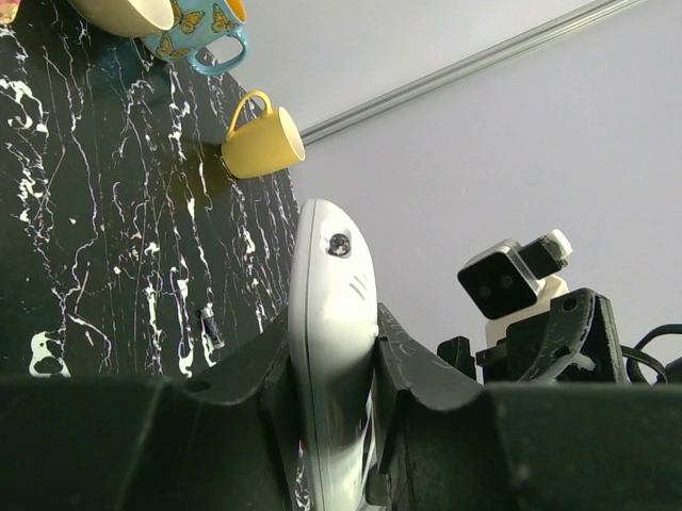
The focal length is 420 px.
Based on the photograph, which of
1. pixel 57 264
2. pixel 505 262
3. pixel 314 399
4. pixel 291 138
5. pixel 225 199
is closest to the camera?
pixel 314 399

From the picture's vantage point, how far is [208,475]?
5.0 cm

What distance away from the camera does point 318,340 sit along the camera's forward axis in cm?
8.4

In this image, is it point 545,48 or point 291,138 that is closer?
point 291,138

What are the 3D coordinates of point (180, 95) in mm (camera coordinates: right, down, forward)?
(-210, -213, 536)

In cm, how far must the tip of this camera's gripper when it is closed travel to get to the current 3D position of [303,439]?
5.5

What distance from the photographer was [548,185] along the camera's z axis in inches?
30.87

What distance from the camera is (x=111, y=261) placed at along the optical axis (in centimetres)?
32.7

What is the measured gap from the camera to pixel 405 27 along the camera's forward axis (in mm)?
755

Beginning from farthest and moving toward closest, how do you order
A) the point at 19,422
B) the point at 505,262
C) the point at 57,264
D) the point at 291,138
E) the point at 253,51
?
the point at 253,51
the point at 291,138
the point at 57,264
the point at 505,262
the point at 19,422

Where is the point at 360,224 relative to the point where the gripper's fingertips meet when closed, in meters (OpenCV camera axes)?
(0.040, -0.094, 0.734)

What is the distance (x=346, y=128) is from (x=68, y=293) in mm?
763

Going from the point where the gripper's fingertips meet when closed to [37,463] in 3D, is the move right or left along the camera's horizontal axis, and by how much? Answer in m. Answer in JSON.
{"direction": "left", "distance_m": 0.020}

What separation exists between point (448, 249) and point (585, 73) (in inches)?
17.27

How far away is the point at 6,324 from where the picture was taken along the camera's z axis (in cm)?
23.6

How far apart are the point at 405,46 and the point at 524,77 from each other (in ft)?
0.846

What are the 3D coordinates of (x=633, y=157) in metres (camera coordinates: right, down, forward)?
(0.530, -0.187, 0.749)

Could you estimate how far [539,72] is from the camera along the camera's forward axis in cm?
83.5

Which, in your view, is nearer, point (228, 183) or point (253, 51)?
point (228, 183)

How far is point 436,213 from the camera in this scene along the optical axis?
2.752 feet

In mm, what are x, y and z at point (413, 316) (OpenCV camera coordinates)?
(138, 111, 806)

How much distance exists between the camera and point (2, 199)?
259 mm

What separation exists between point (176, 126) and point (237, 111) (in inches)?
4.06

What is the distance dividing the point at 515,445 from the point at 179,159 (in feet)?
1.671

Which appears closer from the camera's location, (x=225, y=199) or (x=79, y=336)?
(x=79, y=336)

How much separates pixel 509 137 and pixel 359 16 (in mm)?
371

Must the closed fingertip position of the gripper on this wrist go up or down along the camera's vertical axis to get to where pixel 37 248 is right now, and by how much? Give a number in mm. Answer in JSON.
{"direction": "up", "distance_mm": 26}
